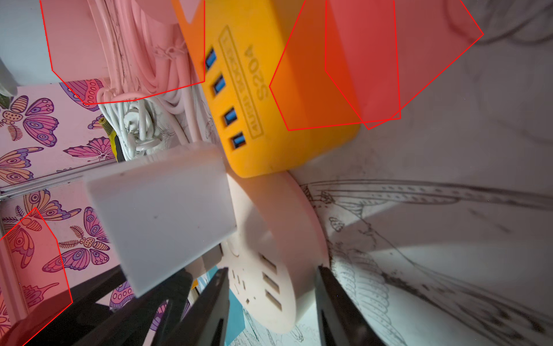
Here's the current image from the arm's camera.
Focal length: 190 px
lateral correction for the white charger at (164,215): left
